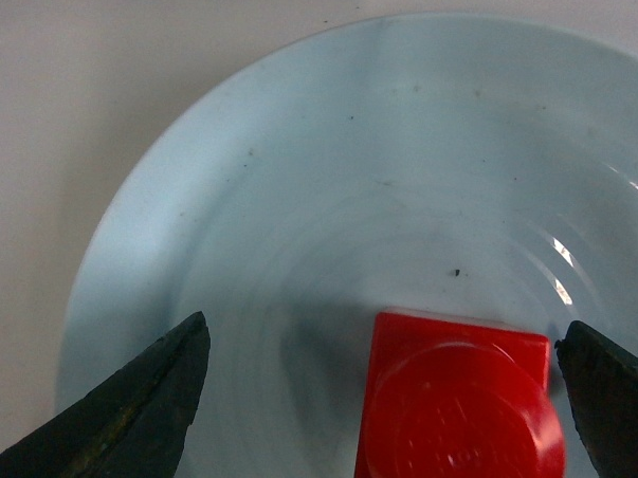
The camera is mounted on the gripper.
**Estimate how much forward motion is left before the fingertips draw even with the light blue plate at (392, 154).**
3.4cm

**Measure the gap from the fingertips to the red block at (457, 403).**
3.2cm

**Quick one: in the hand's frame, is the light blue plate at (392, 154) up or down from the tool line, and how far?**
Up by 3.1cm

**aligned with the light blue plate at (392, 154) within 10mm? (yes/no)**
No

